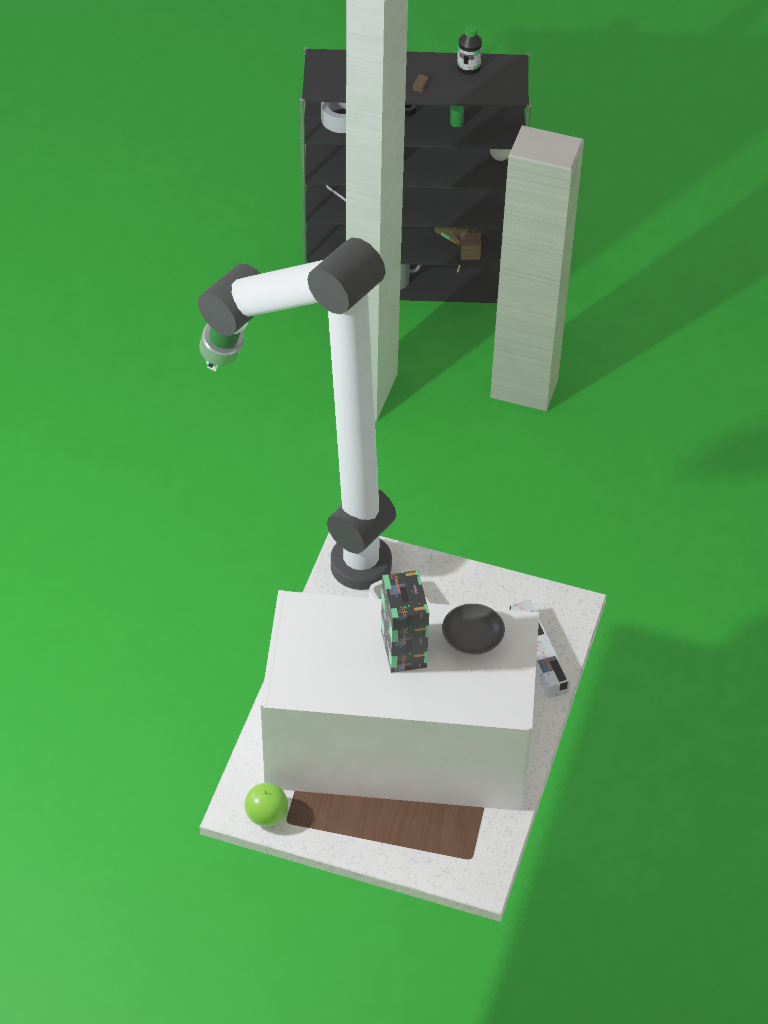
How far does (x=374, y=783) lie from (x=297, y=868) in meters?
0.846

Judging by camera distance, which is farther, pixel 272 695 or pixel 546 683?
pixel 546 683

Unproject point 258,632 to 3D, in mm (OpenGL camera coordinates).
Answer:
(-297, -285, -5301)

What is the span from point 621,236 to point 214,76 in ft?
4.377

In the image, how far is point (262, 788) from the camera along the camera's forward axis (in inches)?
160.45

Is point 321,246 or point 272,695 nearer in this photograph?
point 272,695

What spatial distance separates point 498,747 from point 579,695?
48.76 inches

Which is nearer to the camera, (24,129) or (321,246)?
(321,246)

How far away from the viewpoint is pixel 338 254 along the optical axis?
388.0cm

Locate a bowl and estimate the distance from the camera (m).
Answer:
(473, 628), 4.070 m

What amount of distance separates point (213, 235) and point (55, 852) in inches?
77.94

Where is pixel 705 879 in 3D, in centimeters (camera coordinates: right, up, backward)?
(70.3, -80.3, -489.0)

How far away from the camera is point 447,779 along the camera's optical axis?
13.387ft

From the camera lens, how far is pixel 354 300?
387.5cm

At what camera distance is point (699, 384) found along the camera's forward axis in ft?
19.142

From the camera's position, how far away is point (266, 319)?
19.562 ft

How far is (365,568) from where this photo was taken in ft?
14.594

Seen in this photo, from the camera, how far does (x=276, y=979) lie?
472.1 cm
